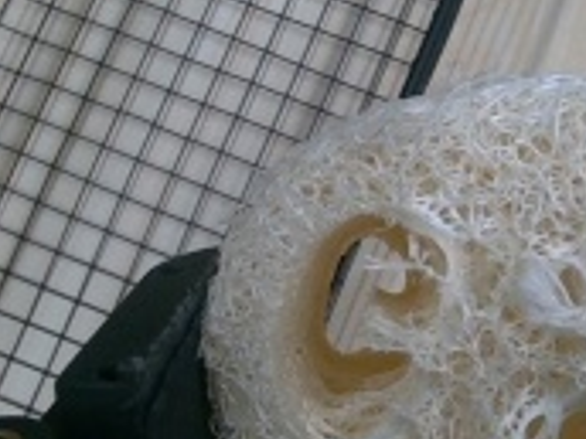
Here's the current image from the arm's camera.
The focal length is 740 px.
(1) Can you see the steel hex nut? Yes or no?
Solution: No
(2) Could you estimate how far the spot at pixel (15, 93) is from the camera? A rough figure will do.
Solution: It's 11 inches away.
